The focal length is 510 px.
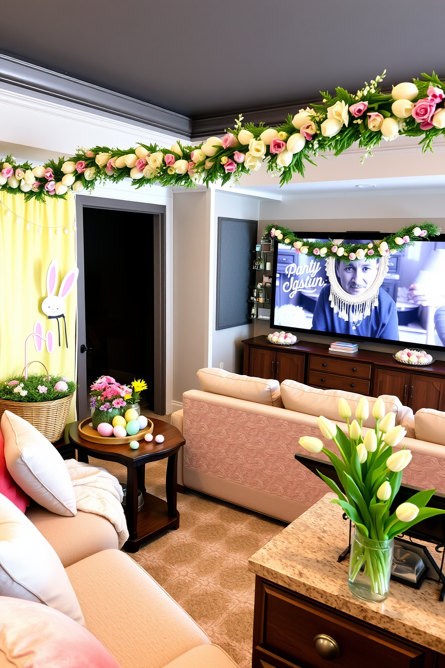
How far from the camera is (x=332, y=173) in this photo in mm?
4398

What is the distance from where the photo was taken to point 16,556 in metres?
1.38

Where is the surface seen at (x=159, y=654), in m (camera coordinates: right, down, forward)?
(-0.19, 0.99, 1.56)

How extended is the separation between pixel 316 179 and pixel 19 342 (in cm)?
286

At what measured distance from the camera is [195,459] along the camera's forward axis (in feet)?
11.3

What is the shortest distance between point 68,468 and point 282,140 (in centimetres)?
199

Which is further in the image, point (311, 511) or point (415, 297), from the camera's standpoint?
point (415, 297)

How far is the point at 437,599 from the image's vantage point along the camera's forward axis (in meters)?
1.29

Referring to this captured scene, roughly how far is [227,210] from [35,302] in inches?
95.4

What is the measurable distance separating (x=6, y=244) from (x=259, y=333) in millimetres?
3330

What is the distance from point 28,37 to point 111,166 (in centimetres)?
87

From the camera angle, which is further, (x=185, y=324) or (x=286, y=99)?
(x=185, y=324)

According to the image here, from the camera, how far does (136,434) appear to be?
9.96 ft

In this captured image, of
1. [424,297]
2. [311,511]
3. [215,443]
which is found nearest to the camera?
[311,511]

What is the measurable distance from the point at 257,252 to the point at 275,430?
3.26 metres

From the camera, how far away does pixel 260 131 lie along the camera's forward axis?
2113 mm

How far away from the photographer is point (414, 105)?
168 cm

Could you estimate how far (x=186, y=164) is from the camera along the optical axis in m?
2.40

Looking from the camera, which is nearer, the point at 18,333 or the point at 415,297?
the point at 18,333

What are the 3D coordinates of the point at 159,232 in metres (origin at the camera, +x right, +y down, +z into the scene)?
(-0.63, -1.02, 5.09)

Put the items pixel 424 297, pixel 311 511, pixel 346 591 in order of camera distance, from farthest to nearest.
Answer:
pixel 424 297
pixel 311 511
pixel 346 591

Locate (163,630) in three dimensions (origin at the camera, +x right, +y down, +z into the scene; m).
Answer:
(-0.19, 0.97, 1.65)

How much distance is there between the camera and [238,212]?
5.59 metres
